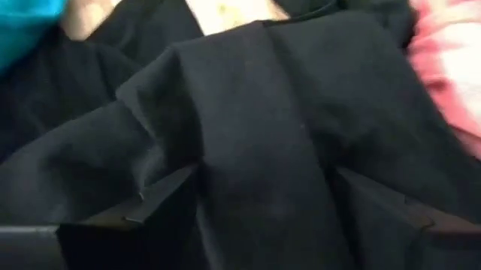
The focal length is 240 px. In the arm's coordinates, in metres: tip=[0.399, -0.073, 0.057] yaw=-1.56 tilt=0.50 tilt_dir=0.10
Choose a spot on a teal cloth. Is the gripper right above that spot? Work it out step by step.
Teal cloth: at (28, 16)
Where the gripper would land: (264, 179)
Gap right in the picture ≈ -0.139 m
Gap up in the picture ≈ 0.096 m
Picture right, in the arm's axes = (cos(yaw), sin(yaw)) = (cos(-1.56), sin(-1.56)) = (0.011, -1.000)
Picture up, in the arm's axes = (-sin(yaw), cos(yaw)) = (1.000, 0.011)
Move = gap right × picture right + gap up × picture up = -0.139 × (0.011, -1.000) + 0.096 × (1.000, 0.011) = (0.094, 0.140) m
New position = tip + move = (0.399, -0.073) + (0.094, 0.140) = (0.493, 0.067) m
Distance to move = √(0.094² + 0.140²) = 0.169 m
Lined up (within 0.02 m)? 0.169 ≥ 0.02, so no
